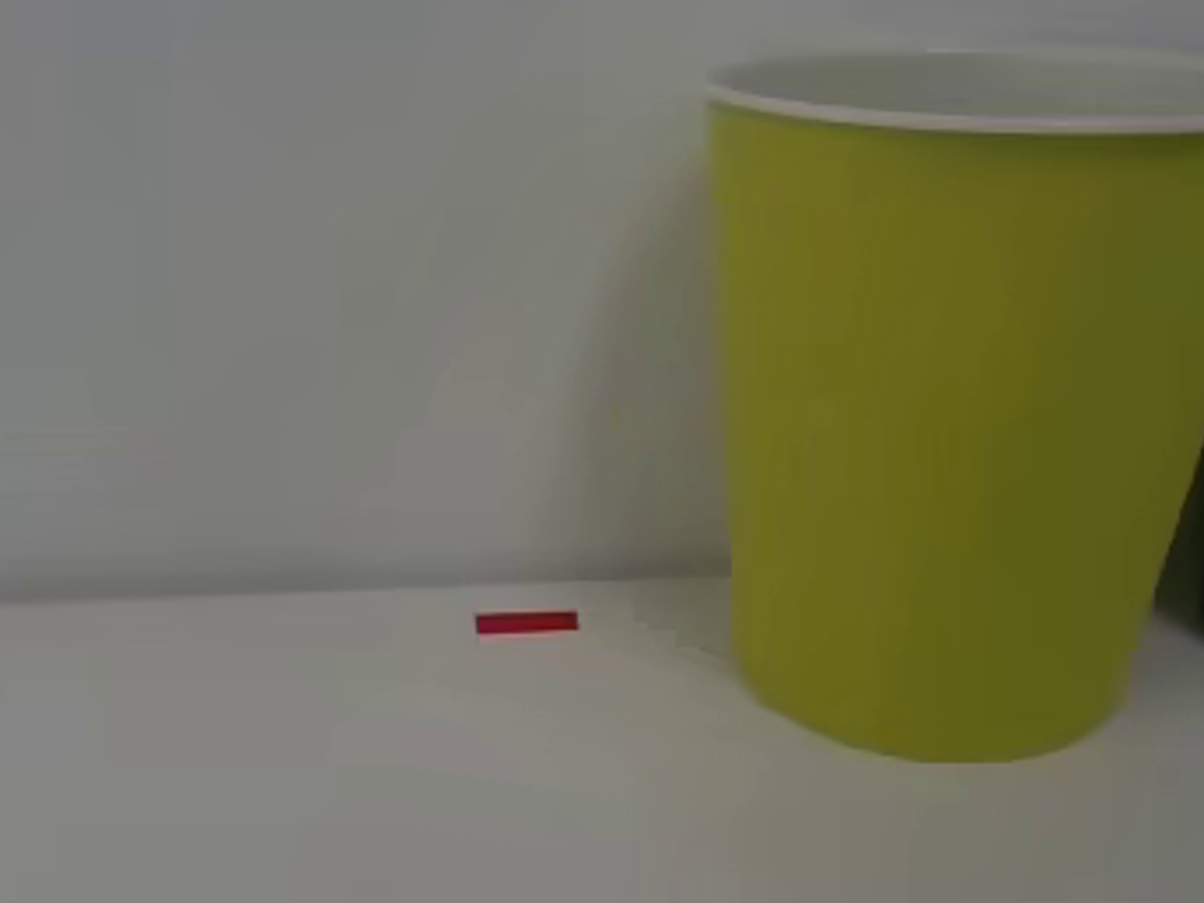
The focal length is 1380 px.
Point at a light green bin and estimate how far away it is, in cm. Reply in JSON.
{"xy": [981, 404], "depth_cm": 43.2}
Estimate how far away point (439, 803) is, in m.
0.495
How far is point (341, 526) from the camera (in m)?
0.639
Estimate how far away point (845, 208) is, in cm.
41.3
